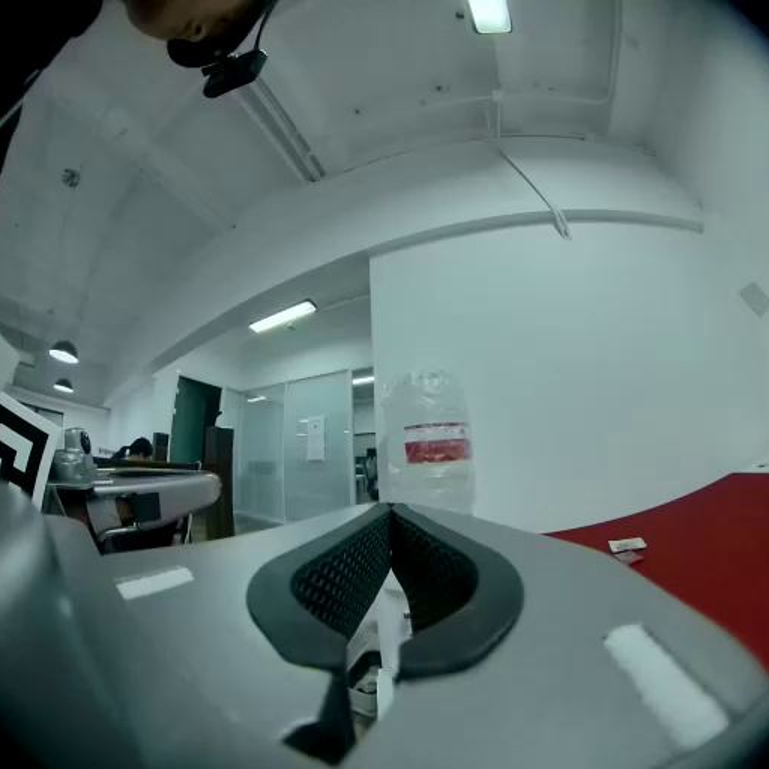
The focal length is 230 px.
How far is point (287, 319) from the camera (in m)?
2.776
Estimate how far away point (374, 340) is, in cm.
100.7
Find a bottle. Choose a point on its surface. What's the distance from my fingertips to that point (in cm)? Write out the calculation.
Where the fingertips would meet: pixel (380, 493), depth ≈ 10.7 cm
Bottle: pixel (430, 469), depth ≈ 53.6 cm
Forward = object depth - fingertip depth = 53.6 - 10.7 = 42.9 cm
Right of the fingertips ≈ 9.3 cm
Down from the fingertips ≈ 14.9 cm
Distance = √(forward² + right² + down²) = √(42.9² + 9.3² + 14.9²) = 46.4 cm
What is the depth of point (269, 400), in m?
3.551
